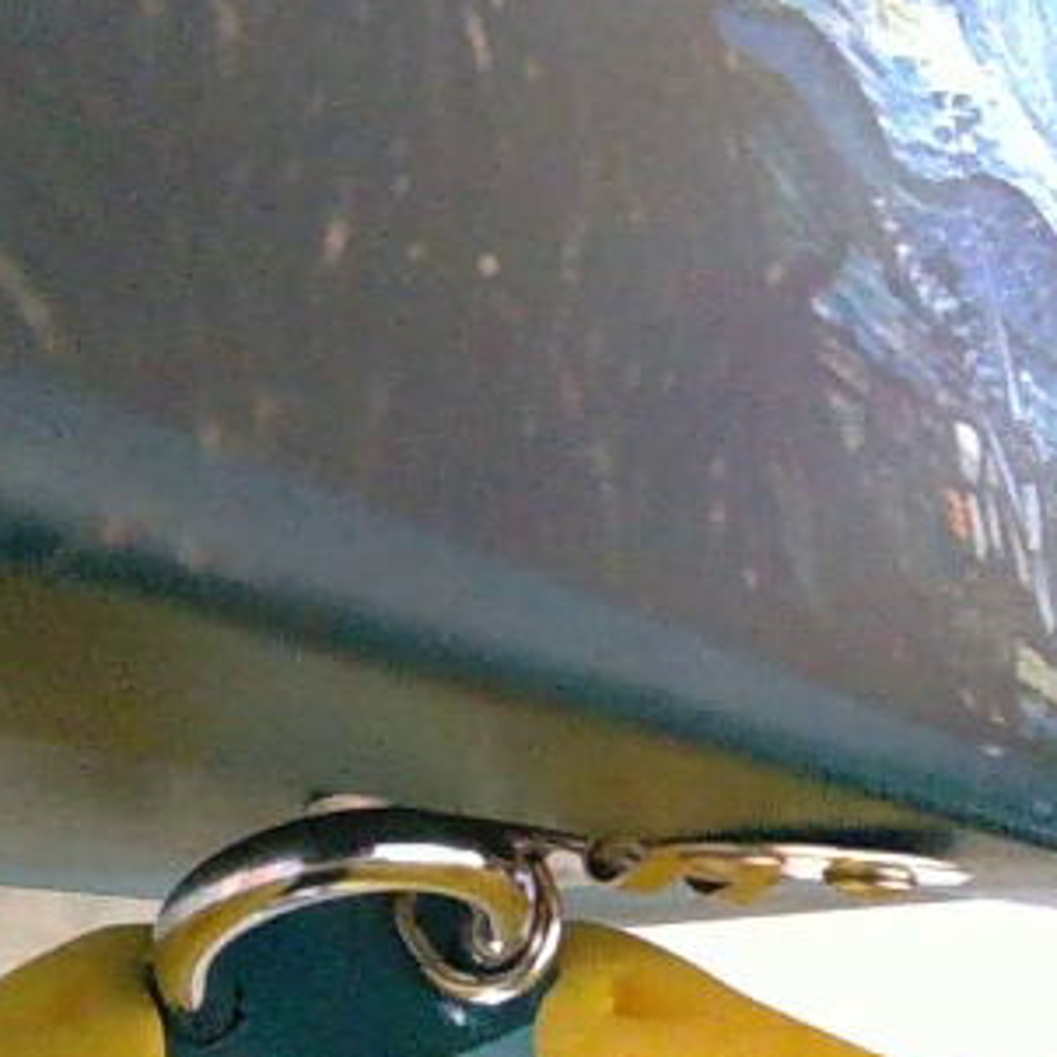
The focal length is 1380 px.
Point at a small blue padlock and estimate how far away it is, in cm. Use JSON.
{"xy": [355, 964], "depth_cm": 7.9}
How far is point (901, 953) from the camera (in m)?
0.285
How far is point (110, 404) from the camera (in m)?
0.038
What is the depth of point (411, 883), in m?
0.072
